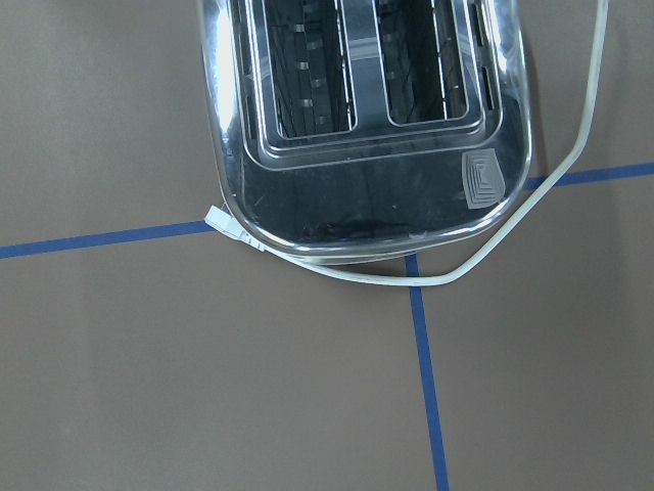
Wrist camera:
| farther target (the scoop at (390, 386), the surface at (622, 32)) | Can't see any scoop. |
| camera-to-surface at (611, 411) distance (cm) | 39.4 |
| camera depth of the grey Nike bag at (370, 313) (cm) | Grey Nike bag not found. |
